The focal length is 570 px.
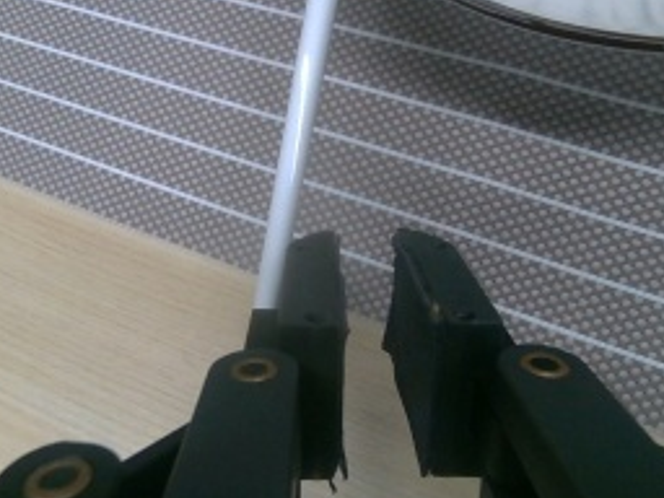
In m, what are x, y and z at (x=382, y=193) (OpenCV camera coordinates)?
(0.012, -0.013, 0.132)

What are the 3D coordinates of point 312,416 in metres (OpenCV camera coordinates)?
(-0.003, 0.022, 0.074)

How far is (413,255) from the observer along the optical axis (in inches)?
3.54

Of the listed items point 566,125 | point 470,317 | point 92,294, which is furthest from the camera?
point 92,294

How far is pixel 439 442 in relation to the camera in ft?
0.251

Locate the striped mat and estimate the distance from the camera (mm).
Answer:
[569, 185], 124 mm

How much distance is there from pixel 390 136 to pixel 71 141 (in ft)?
0.281

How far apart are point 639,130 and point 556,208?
0.024m

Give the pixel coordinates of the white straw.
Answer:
(299, 120)

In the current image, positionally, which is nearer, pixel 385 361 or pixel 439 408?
pixel 439 408

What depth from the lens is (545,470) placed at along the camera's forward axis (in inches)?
2.26

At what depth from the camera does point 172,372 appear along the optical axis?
0.460ft

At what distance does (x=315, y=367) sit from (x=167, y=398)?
81 mm

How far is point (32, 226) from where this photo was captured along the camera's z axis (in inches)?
5.92

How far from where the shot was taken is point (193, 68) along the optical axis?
0.469ft

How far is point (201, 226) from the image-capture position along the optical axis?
0.141 metres

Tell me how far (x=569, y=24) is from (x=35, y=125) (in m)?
0.135

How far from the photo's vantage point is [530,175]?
0.126 meters

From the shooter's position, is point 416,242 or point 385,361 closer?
point 416,242
